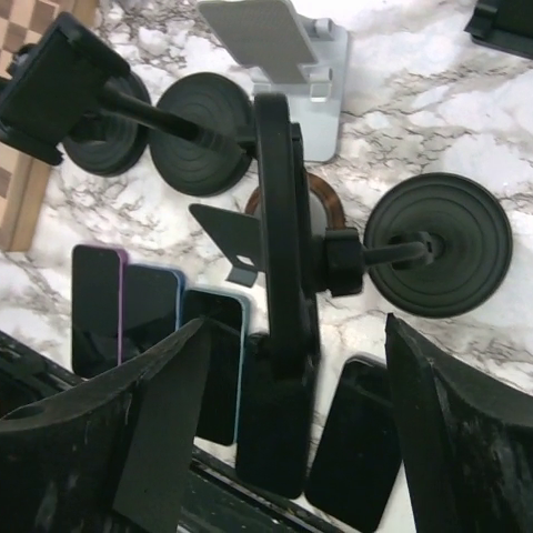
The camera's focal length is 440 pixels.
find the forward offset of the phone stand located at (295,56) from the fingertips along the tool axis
224 mm.
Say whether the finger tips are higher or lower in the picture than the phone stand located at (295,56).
Lower.
